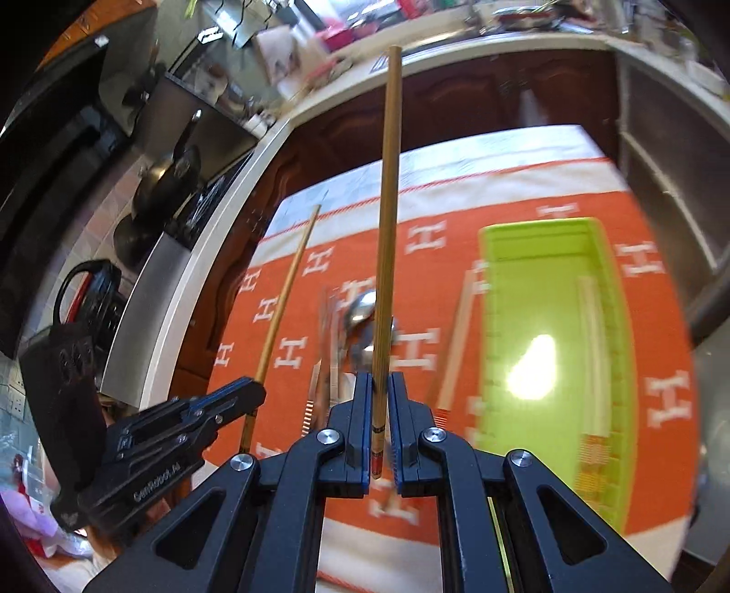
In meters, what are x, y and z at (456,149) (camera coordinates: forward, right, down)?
(0.414, 0.137, -0.287)

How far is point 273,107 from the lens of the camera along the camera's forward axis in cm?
83.5

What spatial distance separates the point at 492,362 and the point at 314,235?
376 mm

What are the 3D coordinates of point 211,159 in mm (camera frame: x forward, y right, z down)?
(788, -614, -572)

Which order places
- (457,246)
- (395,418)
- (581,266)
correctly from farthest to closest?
(457,246) → (581,266) → (395,418)

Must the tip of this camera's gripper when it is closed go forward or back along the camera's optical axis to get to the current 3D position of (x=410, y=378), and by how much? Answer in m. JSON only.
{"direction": "forward", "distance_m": 0.140}

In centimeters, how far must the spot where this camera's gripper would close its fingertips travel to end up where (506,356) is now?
15.4

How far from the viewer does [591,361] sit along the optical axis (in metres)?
0.19

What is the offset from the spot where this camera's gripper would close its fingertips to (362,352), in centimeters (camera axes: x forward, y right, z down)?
(15.4, -1.5, 0.3)

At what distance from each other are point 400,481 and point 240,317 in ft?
1.55

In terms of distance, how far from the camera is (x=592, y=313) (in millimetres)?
202

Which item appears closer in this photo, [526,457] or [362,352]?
[526,457]

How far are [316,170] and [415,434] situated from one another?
1007 mm

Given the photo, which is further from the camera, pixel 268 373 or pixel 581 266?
pixel 268 373

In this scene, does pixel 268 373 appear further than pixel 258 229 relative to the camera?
No

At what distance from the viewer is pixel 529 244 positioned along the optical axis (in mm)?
248

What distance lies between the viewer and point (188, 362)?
45.5 cm

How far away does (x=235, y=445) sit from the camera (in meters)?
0.34

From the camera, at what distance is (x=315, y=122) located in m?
0.75

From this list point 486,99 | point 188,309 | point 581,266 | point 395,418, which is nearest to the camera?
point 395,418

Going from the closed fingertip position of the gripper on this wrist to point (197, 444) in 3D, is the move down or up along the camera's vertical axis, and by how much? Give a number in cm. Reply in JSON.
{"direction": "down", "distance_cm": 2.7}

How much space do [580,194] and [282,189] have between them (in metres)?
0.75

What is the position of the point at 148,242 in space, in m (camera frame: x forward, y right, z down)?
(0.710, -0.796, -0.250)

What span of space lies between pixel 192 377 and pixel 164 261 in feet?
0.81

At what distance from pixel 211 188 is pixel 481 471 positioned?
93.9 cm

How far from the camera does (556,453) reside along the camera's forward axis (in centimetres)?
17.3

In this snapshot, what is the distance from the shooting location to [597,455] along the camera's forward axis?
151 millimetres
